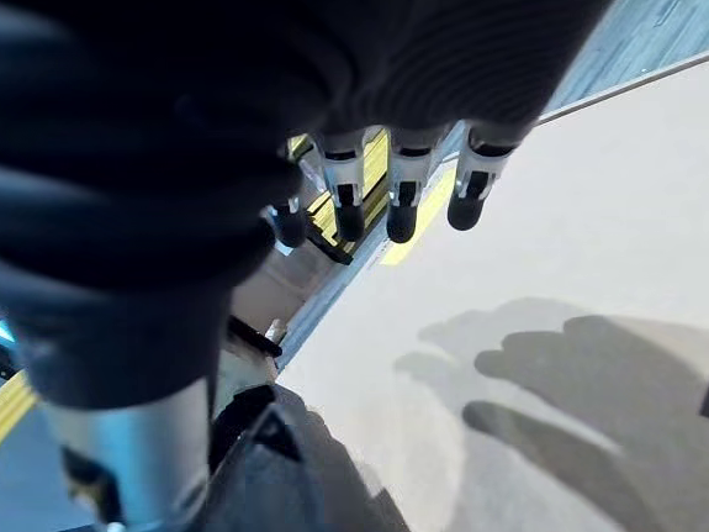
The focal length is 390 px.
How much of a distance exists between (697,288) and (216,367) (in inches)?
7.10

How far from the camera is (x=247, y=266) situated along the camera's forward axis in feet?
0.202

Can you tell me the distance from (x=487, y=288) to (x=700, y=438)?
0.478ft

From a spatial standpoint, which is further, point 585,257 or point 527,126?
point 585,257

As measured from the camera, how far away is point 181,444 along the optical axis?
0.228ft

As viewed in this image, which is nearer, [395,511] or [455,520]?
[455,520]

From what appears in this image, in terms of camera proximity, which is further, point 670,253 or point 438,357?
point 438,357

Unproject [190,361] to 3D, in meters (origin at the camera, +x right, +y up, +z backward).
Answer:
(-0.026, -0.015, -0.061)

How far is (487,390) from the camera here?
20.4 centimetres

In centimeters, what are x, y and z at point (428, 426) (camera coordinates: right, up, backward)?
(4.2, -9.2, -22.0)

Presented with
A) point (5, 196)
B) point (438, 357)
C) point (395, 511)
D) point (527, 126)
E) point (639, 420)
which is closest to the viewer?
point (5, 196)

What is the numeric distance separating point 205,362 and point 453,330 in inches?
8.61

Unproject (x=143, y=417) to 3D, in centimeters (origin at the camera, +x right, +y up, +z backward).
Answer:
(-3.4, -2.5, -6.1)

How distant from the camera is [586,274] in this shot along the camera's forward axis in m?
0.202

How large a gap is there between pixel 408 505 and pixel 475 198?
15.5cm

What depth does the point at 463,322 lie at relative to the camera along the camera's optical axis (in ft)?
0.846

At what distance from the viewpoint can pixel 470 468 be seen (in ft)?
0.594

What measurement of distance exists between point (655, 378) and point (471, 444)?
3.30 inches

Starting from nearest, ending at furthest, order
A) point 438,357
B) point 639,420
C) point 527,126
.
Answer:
point 527,126 → point 639,420 → point 438,357

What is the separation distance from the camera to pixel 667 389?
14.0cm

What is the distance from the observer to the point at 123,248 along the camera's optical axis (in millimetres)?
50

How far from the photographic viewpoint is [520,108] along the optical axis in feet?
0.299

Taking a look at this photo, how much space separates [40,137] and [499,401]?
20.2 cm
